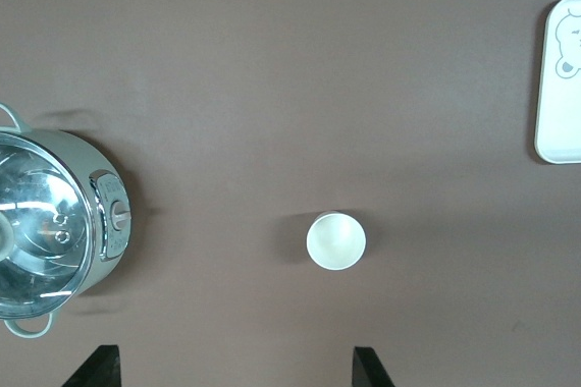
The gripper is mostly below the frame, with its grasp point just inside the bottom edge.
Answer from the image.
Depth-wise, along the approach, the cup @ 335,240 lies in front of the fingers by 38 cm.
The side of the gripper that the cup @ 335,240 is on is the right.
